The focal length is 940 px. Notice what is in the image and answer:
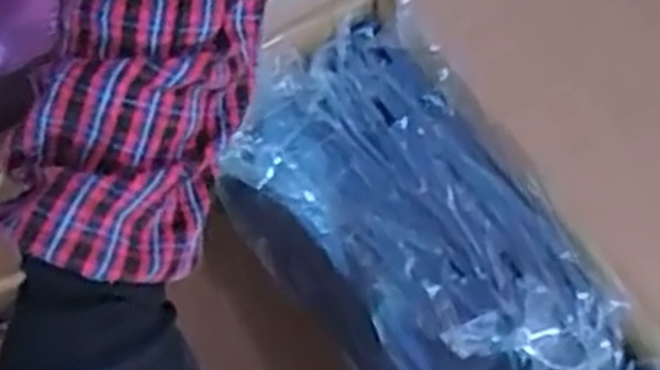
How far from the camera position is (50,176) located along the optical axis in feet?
1.191

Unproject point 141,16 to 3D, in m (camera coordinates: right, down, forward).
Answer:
(-0.072, -0.065, 0.357)

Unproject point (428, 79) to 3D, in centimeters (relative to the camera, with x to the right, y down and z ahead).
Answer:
(5.1, -5.5, 48.9)

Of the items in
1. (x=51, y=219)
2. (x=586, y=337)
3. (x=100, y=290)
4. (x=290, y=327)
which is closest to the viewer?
(x=51, y=219)

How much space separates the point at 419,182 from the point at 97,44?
18.8 cm

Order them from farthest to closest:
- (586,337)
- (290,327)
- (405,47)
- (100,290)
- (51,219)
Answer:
(290,327) > (405,47) > (586,337) > (100,290) > (51,219)

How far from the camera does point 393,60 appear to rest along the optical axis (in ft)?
1.643

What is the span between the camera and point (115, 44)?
1.183 ft

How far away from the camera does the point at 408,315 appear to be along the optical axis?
0.501 meters

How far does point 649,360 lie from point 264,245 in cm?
23.7

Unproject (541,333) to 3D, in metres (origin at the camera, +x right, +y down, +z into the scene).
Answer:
(0.097, 0.068, 0.435)

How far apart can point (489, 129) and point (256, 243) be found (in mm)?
174

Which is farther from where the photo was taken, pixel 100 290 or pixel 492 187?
pixel 492 187

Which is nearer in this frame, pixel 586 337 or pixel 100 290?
pixel 100 290

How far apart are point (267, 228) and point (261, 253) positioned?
2.0cm

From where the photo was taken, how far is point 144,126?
1.205ft

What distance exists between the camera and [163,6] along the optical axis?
0.357 metres

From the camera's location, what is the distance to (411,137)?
18.95 inches

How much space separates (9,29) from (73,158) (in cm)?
15.8

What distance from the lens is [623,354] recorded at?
43.6cm

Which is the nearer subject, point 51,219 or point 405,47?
point 51,219

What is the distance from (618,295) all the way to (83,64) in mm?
259

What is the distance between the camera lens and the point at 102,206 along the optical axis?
0.359 meters
